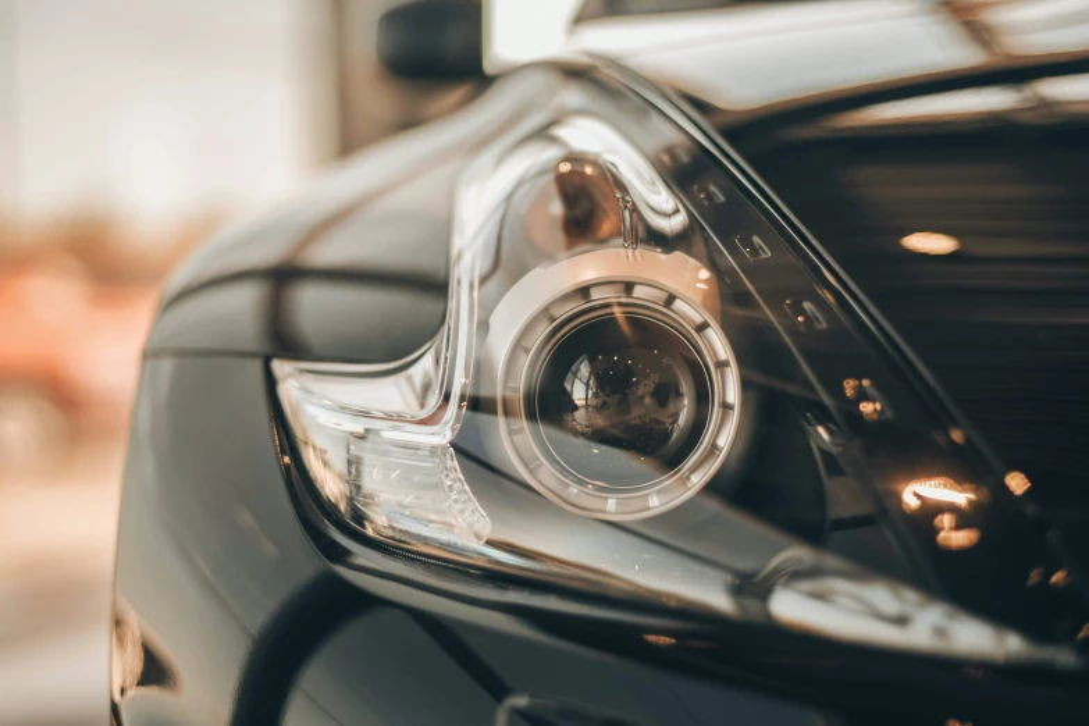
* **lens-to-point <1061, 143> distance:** 603 mm.
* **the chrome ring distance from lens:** 574 mm.
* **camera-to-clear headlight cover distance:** 568 mm.
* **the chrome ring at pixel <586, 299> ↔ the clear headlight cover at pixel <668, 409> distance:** 62 mm.
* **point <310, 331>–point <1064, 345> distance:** 363 mm.
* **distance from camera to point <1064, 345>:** 575 mm.
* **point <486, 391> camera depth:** 581 mm.
